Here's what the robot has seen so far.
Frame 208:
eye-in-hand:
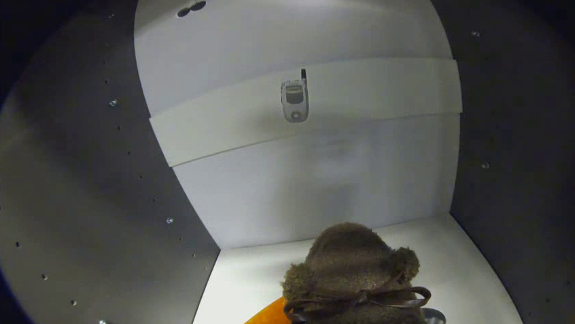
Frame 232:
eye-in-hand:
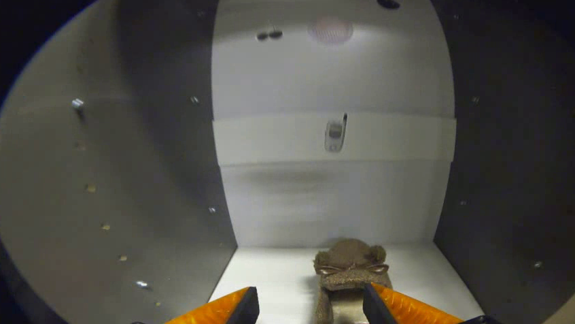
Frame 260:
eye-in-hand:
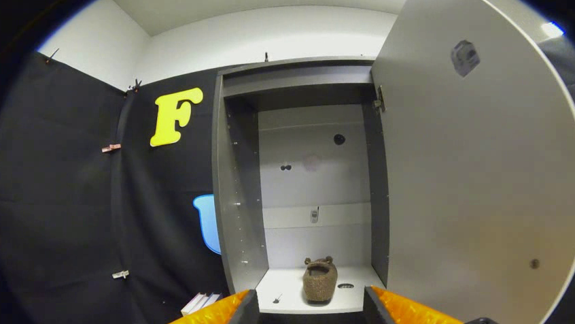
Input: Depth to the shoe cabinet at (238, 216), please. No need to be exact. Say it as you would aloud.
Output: fifty centimetres
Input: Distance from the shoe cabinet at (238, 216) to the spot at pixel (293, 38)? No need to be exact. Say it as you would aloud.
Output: one hundred ten centimetres
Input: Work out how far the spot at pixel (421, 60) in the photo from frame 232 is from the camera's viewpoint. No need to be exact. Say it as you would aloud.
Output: twenty-five centimetres
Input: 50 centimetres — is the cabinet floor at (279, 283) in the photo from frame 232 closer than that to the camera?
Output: yes
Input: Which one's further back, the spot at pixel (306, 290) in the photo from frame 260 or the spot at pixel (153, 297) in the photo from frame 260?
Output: the spot at pixel (153, 297) in the photo from frame 260
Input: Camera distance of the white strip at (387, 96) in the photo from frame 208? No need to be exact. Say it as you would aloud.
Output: twenty centimetres
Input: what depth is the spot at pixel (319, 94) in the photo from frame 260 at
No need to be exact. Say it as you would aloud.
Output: fifty-seven centimetres
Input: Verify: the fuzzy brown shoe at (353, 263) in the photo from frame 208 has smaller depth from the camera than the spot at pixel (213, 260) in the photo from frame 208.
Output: yes
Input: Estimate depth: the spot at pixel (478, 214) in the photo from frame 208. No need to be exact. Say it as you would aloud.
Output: seventeen centimetres
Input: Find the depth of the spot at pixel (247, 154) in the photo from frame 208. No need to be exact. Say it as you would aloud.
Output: twenty-three centimetres
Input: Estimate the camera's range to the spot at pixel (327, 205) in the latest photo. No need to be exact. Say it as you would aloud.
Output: sixty-eight centimetres
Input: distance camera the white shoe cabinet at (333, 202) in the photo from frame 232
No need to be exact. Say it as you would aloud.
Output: thirty-one centimetres
